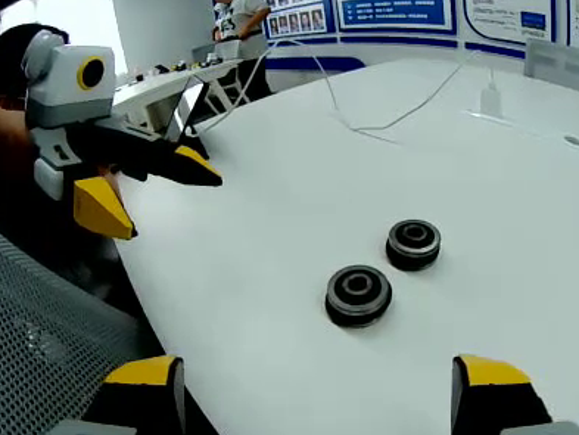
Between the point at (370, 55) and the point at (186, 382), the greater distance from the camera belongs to the point at (370, 55).
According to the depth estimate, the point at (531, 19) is 1.220 m from the camera.
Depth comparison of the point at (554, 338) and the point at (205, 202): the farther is the point at (205, 202).
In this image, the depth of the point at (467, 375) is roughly 0.086 m.
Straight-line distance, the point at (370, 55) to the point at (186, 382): 2.807 m.
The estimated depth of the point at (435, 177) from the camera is 0.324 m.
